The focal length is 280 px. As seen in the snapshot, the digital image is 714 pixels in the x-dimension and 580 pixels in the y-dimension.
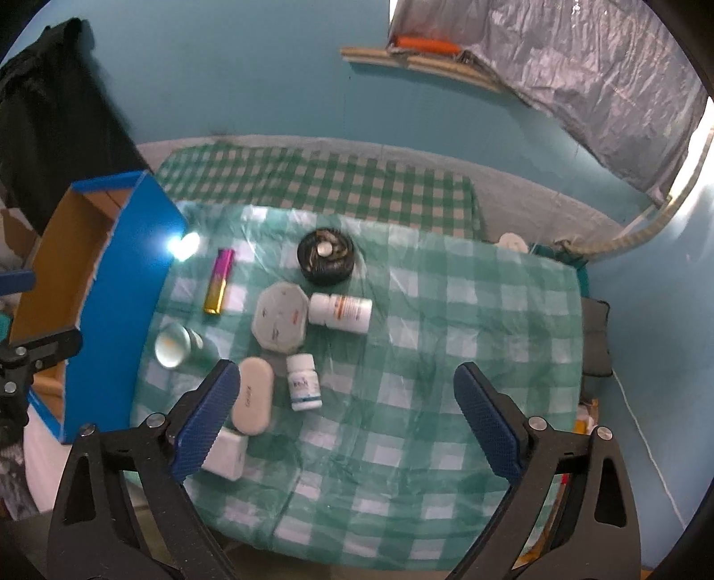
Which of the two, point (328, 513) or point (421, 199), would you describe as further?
point (421, 199)

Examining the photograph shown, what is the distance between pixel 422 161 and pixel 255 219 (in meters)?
0.63

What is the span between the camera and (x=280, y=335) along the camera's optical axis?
24.9cm

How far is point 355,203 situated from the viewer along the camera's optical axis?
742mm

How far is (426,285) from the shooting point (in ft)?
0.94

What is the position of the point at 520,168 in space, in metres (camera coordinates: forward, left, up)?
(0.651, -0.530, 0.364)

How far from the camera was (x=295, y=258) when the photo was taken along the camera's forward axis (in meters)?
0.30

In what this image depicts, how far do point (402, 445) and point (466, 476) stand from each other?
79 mm

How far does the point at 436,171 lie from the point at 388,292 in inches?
24.95

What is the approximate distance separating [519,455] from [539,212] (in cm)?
101.6

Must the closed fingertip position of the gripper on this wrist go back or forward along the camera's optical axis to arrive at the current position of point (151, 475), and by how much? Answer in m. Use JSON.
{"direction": "back", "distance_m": 0.085}

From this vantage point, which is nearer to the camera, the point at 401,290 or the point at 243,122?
the point at 401,290

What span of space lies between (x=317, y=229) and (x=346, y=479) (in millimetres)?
254

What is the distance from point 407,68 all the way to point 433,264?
508 millimetres

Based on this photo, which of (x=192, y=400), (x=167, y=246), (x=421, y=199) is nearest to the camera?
(x=192, y=400)

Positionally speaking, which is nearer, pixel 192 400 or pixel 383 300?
pixel 192 400

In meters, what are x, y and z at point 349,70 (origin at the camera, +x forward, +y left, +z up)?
(0.529, -0.009, 0.544)

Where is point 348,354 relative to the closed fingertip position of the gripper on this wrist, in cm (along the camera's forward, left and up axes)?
(13.2, -0.1, -2.7)

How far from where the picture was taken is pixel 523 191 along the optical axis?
727 millimetres

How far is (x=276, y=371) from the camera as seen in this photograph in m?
0.26

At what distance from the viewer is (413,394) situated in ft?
0.80

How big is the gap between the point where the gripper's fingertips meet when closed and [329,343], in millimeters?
139

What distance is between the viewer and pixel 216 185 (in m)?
0.80

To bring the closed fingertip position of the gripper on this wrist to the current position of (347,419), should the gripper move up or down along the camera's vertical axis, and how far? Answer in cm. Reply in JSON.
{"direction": "down", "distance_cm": 8.6}

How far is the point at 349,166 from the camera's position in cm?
77.2

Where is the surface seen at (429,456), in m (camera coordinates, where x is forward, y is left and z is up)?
(0.220, -0.080, -0.160)

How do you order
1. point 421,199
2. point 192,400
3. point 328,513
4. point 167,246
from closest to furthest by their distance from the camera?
point 192,400 → point 328,513 → point 167,246 → point 421,199
